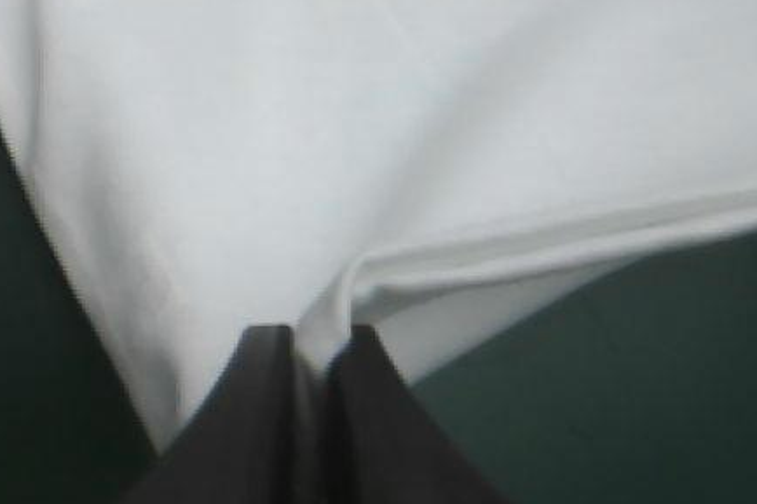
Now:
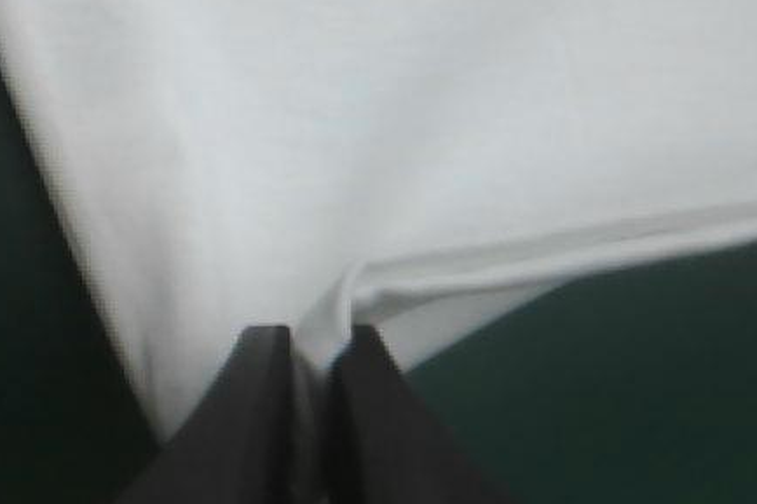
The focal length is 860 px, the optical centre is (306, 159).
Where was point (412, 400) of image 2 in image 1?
on the gripper
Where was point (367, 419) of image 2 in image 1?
on the gripper
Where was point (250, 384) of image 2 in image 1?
on the gripper
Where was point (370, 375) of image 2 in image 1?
on the gripper
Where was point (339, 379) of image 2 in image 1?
on the gripper
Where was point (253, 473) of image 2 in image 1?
on the gripper
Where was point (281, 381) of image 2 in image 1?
on the gripper
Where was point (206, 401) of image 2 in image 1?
on the gripper
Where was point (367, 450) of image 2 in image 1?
on the gripper
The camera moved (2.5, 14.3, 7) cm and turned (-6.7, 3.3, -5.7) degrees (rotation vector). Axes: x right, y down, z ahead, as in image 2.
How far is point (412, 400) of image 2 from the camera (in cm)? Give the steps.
Same point in image 1: it moves with the camera, so can't triangulate
Depth by eye: about 9.4 cm
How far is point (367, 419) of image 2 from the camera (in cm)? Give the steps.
Same point in image 1: it moves with the camera, so can't triangulate
Depth by eye: about 9.0 cm
